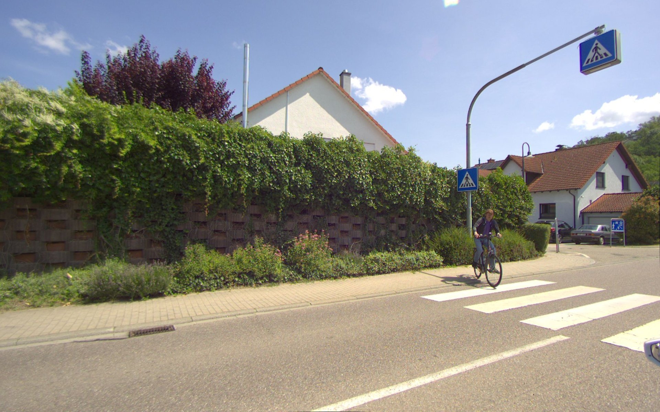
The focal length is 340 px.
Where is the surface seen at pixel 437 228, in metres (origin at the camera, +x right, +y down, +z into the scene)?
(3.59, 0.67, 11.56)

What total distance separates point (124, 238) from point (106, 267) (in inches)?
56.3

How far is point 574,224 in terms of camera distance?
23.9 m

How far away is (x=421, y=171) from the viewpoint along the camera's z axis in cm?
1091

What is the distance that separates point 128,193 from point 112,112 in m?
1.54

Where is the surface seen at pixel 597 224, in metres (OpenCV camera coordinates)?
(18.74, 1.11, 23.92)

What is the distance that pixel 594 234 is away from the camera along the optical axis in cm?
2335

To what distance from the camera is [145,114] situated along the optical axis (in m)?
6.91

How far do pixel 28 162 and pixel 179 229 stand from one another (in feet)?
9.39

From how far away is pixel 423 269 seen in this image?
927 centimetres

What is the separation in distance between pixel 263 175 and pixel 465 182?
23.2ft

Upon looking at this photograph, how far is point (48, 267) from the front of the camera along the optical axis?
6.47 metres

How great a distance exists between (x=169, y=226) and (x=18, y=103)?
3.29m

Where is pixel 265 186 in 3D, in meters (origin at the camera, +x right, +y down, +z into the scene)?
(-1.69, -0.53, 8.52)

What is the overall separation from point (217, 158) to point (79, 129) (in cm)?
250

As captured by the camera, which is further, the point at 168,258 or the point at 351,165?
the point at 351,165

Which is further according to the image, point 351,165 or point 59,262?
point 351,165

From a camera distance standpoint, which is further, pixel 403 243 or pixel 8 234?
pixel 403 243

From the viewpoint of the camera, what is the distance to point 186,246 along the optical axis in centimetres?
701

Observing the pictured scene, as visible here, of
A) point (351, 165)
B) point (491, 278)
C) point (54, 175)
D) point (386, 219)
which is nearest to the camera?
point (54, 175)

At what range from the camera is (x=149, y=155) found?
22.7ft

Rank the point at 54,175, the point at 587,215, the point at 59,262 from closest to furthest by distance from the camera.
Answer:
1. the point at 54,175
2. the point at 59,262
3. the point at 587,215

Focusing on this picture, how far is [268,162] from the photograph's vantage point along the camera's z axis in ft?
27.4
